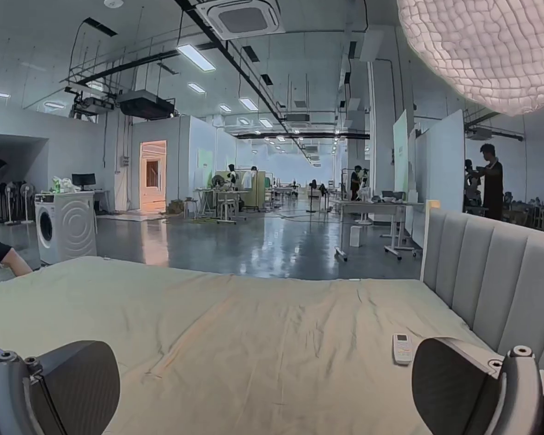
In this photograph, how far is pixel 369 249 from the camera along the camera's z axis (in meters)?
3.795

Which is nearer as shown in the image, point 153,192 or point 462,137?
point 462,137

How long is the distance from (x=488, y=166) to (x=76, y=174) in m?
9.303

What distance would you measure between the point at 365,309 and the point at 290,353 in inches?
15.15

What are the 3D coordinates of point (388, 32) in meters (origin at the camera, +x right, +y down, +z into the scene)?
(2.939, -4.632, 5.101)

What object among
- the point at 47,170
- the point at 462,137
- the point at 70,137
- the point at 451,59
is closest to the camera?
the point at 451,59

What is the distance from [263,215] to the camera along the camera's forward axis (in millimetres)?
7026

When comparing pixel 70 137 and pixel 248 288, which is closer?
pixel 248 288

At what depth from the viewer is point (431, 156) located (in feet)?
10.184

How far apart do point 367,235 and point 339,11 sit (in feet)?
16.658

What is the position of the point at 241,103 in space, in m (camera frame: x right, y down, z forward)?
(-0.921, -3.445, 7.383)

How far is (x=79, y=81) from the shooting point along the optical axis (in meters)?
4.994

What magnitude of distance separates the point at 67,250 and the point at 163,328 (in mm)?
2514

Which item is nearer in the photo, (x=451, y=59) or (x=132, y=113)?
(x=451, y=59)

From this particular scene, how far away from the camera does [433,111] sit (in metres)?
5.772

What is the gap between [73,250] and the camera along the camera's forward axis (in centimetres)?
240.9

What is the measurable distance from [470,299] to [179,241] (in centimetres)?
419.2

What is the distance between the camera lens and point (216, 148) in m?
7.570

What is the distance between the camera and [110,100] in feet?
20.724

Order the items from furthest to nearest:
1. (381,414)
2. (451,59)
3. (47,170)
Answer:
(47,170)
(451,59)
(381,414)

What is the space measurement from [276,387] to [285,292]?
0.561 metres

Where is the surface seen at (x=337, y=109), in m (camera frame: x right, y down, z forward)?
(1.946, -3.201, 7.229)

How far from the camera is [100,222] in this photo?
5.537 meters
